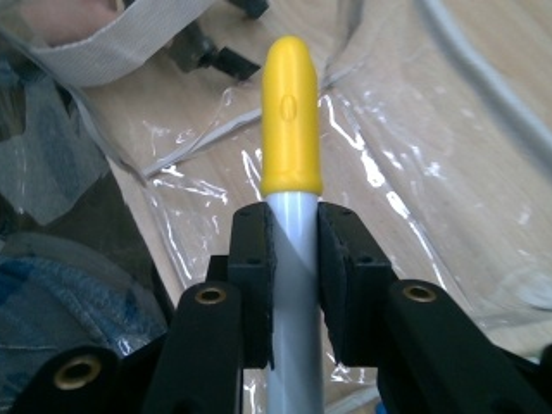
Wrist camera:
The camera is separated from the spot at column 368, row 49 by 360 mm.
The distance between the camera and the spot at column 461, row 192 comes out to 313 mm.
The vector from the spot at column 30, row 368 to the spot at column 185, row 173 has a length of 183 mm.
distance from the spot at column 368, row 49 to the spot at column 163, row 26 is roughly 226 mm
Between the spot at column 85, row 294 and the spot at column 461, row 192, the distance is 340 mm.
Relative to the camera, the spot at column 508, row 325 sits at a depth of 281 mm.
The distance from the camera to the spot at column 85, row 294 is 336 mm.
